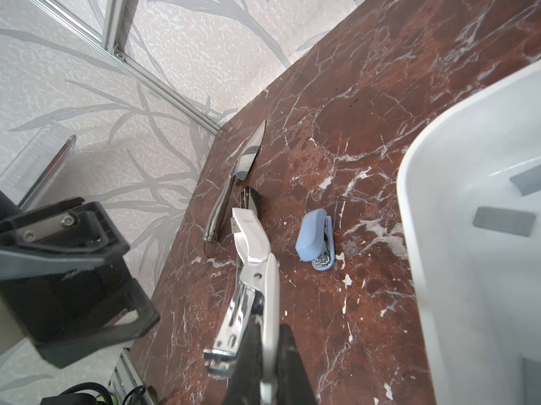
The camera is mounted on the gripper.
Prompt: Looking at this photo, what's the depth of the small blue stapler located at (x=314, y=234)? Roughly is fine.
Response: 23 cm

Prompt: Who's closer to the camera, the spot at pixel (x=16, y=333) or the white tray located at (x=417, y=245)?
Response: The white tray located at (x=417, y=245)

Prompt: Tell me how far it is between the small blue stapler located at (x=314, y=234) and the spot at pixel (x=255, y=372). Roughly is fine.
Response: 17 cm

Prompt: i need the depth for the spot at pixel (x=255, y=372)
Roughly is fine.
Response: 7 cm

Prompt: Does the camera see the spot at pixel (x=450, y=58) at a greater distance than the spot at pixel (x=100, y=66)? Reply YES or NO.
Response: NO

Prompt: Estimate the distance between the camera and the spot at pixel (x=448, y=136). Roughly is fine.
Response: 15 cm

Prompt: Tell me how far it is between the white tray located at (x=417, y=245) and the spot at pixel (x=151, y=140). Roughly is fine.
Response: 82 cm

Prompt: Compute the depth of the spot at pixel (x=151, y=140) in camera coordinates. Roughly is fine.
Response: 75 cm

